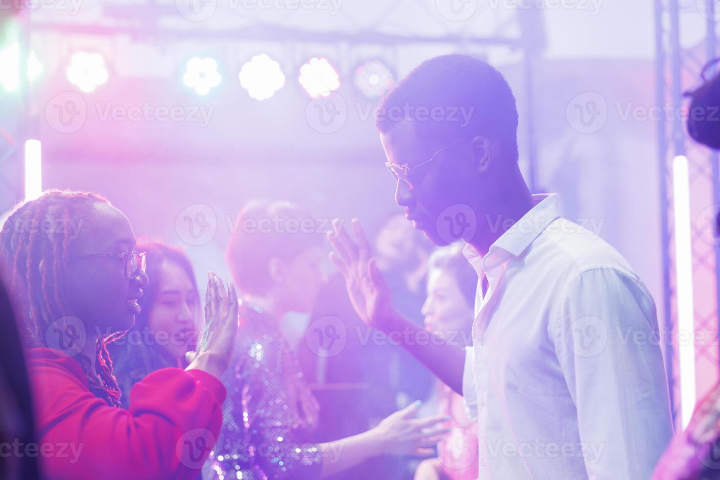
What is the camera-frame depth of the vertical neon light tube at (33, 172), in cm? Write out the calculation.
Edges: (33, 139), (33, 198)
True size across the line of sight ≈ 31.7 cm
Size in pixels = 198 - 139 = 59 px
Focal length ≈ 640 px
Distance = focal length × true size / size in pixels = 640 × 31.7 / 59 = 343.9 cm
